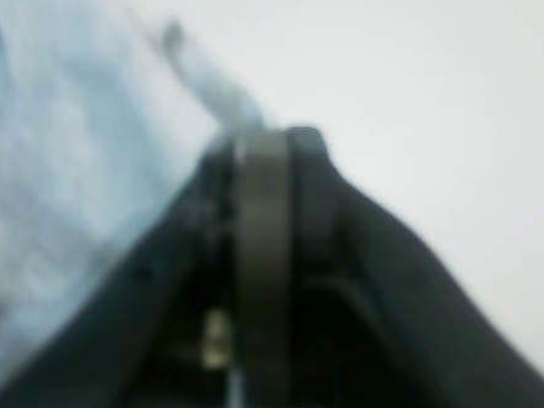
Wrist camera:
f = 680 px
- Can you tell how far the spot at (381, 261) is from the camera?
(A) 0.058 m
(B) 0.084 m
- (B) 0.084 m
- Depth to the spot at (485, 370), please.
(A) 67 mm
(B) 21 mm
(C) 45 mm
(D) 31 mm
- (A) 67 mm
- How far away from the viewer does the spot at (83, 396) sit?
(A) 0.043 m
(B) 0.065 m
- (B) 0.065 m
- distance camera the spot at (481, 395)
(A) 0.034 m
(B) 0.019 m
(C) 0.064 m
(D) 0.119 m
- (C) 0.064 m
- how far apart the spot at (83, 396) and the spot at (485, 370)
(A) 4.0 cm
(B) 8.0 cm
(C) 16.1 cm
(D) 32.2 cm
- (A) 4.0 cm
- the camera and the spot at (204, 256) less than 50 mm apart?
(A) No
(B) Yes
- (A) No
